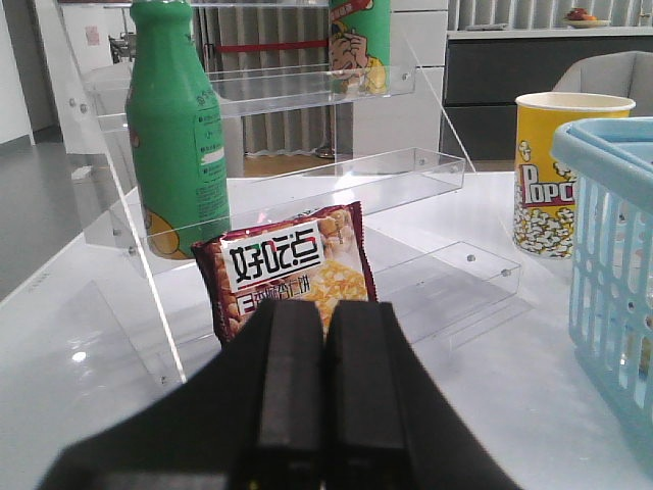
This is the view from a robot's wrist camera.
In this image, the depth of the surface at [582, 405] is roughly 37 centimetres.
Of the surface at [483, 324] and the surface at [569, 191], the one farther from the camera is the surface at [569, 191].
The camera sees the surface at [448, 179] at a depth of 53 centimetres.
Seen from the camera, the surface at [536, 170] lies at a depth of 57 centimetres.
